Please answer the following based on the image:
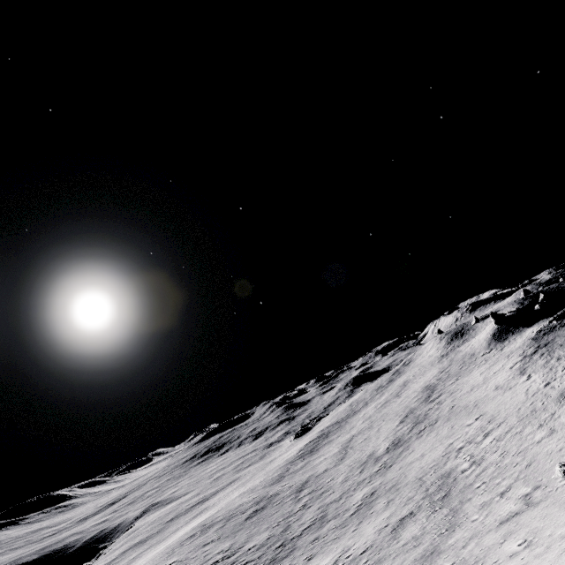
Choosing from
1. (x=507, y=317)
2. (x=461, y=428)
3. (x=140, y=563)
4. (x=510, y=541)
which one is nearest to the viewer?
(x=510, y=541)

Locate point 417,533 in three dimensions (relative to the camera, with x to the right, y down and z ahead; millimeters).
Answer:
(9375, 17490, 19672)

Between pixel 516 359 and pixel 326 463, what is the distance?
34.6 metres

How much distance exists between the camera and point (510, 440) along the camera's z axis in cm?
2361

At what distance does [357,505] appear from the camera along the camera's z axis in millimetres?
28875

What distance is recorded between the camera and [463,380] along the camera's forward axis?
47812mm

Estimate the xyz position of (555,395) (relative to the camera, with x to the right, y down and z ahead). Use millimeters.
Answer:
(24739, 10191, 25578)

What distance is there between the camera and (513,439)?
924 inches

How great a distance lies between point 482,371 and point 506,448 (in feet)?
92.8

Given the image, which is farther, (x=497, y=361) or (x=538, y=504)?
(x=497, y=361)

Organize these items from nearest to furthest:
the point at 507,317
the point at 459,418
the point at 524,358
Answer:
the point at 459,418
the point at 524,358
the point at 507,317

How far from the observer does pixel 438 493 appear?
76.1 ft

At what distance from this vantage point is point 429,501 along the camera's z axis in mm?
22750

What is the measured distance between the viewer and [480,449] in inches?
998

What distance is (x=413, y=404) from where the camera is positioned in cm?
5228

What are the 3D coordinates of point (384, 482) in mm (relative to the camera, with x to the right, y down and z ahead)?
(11031, 21633, 30562)

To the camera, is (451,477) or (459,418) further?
(459,418)

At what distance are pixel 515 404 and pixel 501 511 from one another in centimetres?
1697

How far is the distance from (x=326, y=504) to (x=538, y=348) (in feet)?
122

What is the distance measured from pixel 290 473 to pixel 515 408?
42.3 m

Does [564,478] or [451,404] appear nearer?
[564,478]

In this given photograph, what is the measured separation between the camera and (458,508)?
1947cm

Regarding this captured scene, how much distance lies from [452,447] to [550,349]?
71.8 ft
